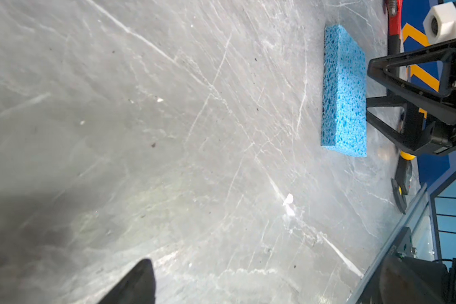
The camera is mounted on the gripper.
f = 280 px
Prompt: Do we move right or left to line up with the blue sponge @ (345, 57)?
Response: Aligning the TCP with the blue sponge @ (345, 57) requires a shift to the right.

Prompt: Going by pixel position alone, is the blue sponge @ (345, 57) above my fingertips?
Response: Yes.

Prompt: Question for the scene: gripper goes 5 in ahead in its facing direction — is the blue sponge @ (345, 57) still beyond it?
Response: Yes.

